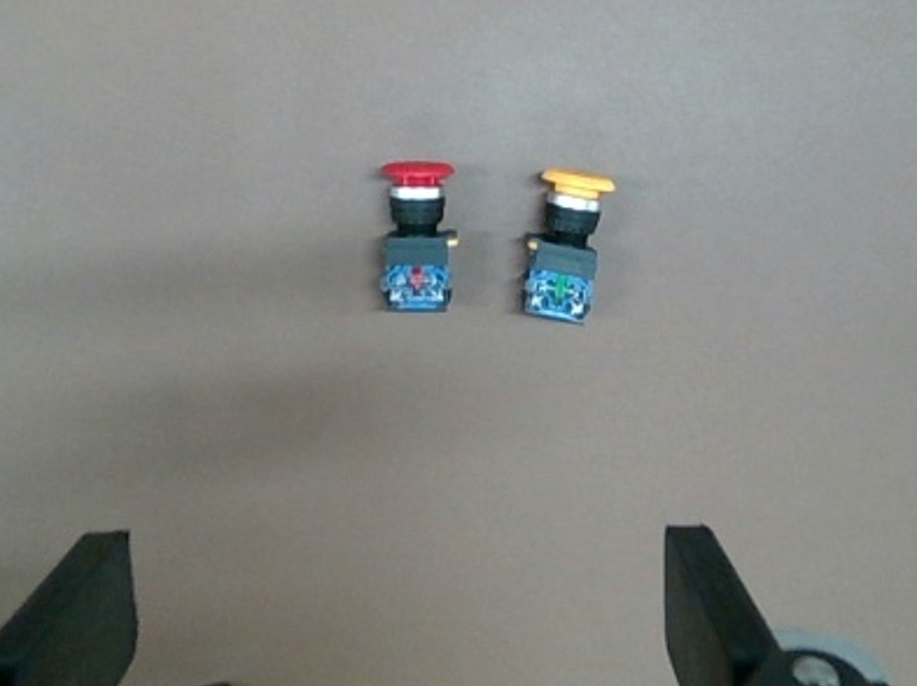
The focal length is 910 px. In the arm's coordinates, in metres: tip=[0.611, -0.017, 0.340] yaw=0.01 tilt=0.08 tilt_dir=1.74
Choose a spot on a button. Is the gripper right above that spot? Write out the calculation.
Button: at (418, 239)
Where the gripper would land: (440, 310)
Offset right in the picture ≈ -0.012 m
Offset up in the picture ≈ 0.037 m
Picture right, in the arm's axes = (cos(yaw), sin(yaw)) = (cos(0.01), sin(0.01)) = (1.000, 0.010)
Picture up, in the arm's axes = (-sin(yaw), cos(yaw)) = (-0.010, 1.000)
Move = offset right × picture right + offset up × picture up = -0.012 × (1.000, 0.010) + 0.037 × (-0.010, 1.000) = (-0.012, 0.037) m
New position = tip + move = (0.611, -0.017) + (-0.012, 0.037) = (0.599, 0.020) m
Distance to move = √((-0.012)² + 0.037²) = 0.039 m
Lined up (within 0.02 m)? 0.039 ≥ 0.02, so no
